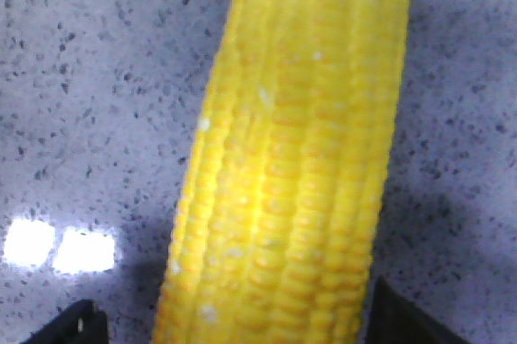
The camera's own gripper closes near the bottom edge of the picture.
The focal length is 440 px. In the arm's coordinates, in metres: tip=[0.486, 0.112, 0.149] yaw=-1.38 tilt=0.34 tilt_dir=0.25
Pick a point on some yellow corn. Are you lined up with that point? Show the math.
Yellow corn: pixel (257, 320)
Going straight down, the gripper lands at: (238, 329)
Offset right in the picture ≈ 0.004 m
Offset up in the picture ≈ 0.007 m
Picture right, in the arm's axes = (cos(yaw), sin(yaw)) = (cos(-1.38), sin(-1.38)) = (0.190, -0.982)
Picture up, in the arm's axes = (-sin(yaw), cos(yaw)) = (0.982, 0.190)
Move = offset right · picture right + offset up · picture up = 0.004 · (0.190, -0.982) + 0.007 · (0.982, 0.190) = (0.008, -0.003) m
Goal = tip + move = (0.486, 0.112) + (0.008, -0.003) = (0.494, 0.109) m
Distance to move = √(0.008² + (-0.003)²) = 0.009 m
Lined up (within 0.02 m)? 0.009 < 0.02, so yes
